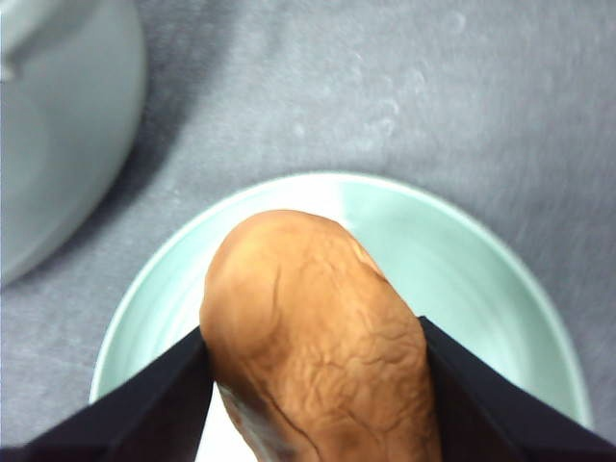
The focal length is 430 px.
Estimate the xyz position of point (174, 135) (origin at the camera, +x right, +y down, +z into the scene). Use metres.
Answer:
(-0.084, -0.056, 0.260)

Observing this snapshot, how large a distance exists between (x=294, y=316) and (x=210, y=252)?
12.7cm

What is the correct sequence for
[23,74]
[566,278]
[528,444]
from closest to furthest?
[528,444] < [23,74] < [566,278]

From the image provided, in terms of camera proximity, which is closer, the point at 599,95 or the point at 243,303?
the point at 243,303

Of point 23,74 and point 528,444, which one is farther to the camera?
point 23,74

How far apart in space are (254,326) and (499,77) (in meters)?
0.20

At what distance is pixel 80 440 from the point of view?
0.225 ft

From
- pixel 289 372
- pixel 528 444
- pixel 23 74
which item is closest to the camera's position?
pixel 528 444

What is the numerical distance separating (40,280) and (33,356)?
0.04 meters

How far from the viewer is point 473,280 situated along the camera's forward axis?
0.19 metres

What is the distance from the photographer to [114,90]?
0.711 feet

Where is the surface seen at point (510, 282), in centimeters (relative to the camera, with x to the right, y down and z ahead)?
(7.9, 2.2, 17.8)

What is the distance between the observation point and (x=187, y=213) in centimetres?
24.3

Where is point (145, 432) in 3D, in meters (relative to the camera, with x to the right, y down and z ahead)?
(-0.030, 0.036, 0.077)

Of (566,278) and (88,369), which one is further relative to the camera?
(88,369)

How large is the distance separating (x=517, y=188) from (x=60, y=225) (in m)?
0.23

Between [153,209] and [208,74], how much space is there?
9.0cm

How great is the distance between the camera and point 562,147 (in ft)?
0.69

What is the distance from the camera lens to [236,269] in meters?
0.10

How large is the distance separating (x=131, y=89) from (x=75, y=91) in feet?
0.12

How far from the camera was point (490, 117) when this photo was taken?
223 millimetres

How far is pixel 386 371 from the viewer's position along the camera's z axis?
0.329 ft

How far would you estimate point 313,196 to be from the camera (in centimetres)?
20.7
